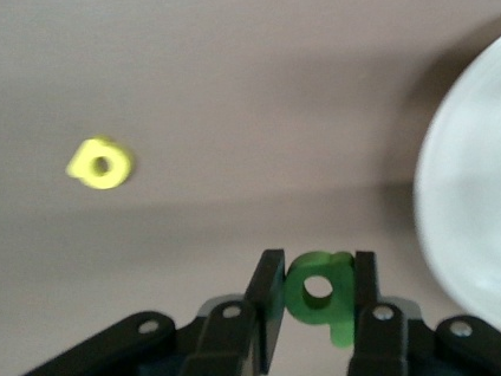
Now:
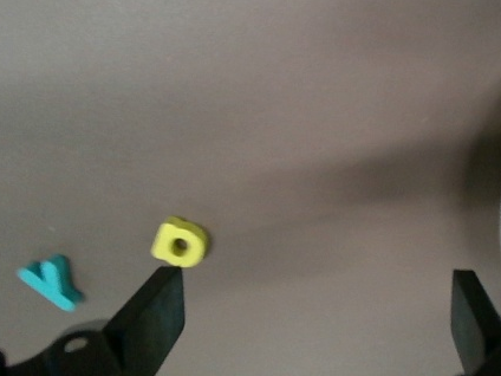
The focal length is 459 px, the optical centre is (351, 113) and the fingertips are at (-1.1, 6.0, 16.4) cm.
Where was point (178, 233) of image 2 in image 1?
[103, 151]
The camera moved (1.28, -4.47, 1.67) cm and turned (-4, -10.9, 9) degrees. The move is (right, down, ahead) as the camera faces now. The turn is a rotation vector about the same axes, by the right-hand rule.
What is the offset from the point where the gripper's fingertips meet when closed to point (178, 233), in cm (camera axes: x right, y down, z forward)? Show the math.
Match in image 1: (103, 151)
Lens distortion: small
Without the rotation = (103, 151) rotated by (4, 10.9, -9) degrees = (213, 146)
Shift in y = 146 - 233 = -87 px
Pixels from centre = 146 - 113 = 33 px
Depth = (focal length * move down - pixels from centre * move ahead) / shift = (459 * (-4.47) - 33 * 1.67) / (-87) = (-2051.73 - 55.11) / (-87) = -2106.84 / (-87) = 24.2 cm
Right of the camera = (x - centre x) * depth / focal length = (178 - 351) * 24.2 / 459 = -9.1 cm
Down from the camera = (y - centre y) * depth / focal length = (233 - 113) * 24.2 / 459 = 6.3 cm
From the fingertips = (right, down, depth) - fingertips = (-9.1, 6.3, 24.2) - (-1.1, 6.0, 16.4) = (-8.0, 0.3, 7.8) cm
Between the fingers? no
